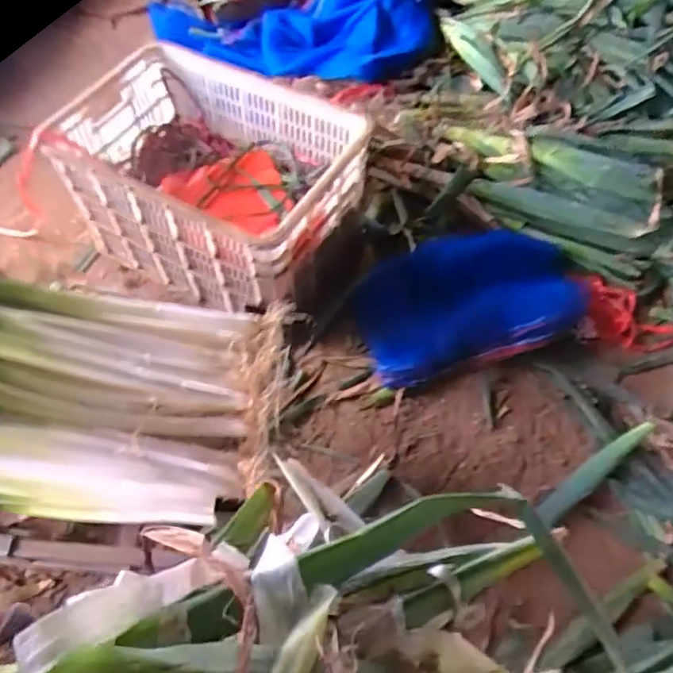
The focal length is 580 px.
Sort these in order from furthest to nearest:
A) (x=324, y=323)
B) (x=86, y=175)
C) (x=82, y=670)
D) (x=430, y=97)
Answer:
(x=430, y=97) > (x=324, y=323) > (x=86, y=175) > (x=82, y=670)

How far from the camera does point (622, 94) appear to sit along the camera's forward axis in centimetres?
127.5

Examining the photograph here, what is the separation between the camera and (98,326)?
2.413ft

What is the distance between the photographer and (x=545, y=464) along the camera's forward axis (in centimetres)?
98.6

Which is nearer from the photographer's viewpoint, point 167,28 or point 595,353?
point 595,353

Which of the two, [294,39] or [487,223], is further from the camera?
[294,39]

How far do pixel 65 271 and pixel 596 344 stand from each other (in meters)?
1.112

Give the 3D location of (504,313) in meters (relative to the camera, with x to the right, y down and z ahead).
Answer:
(0.325, -0.044, 1.124)

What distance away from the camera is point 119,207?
1.063m

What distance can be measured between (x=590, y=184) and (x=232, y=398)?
2.765ft

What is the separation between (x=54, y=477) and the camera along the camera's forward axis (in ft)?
2.149

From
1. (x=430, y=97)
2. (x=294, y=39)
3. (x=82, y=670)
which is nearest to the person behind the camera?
(x=82, y=670)

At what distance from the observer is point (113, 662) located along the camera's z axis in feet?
1.114

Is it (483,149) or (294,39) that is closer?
(483,149)

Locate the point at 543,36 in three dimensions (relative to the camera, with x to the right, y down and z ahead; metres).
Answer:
(0.458, -0.665, 1.284)

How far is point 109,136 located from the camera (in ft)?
3.963

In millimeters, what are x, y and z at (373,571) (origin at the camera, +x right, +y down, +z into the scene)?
(29, 186, 458)

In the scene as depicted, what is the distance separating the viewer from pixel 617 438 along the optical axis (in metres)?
0.990

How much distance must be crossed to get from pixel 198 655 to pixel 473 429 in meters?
0.747

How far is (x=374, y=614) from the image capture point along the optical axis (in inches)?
16.64

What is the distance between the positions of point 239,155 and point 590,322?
2.575 ft

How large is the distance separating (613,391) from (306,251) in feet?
2.007

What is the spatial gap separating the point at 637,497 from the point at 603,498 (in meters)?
0.058
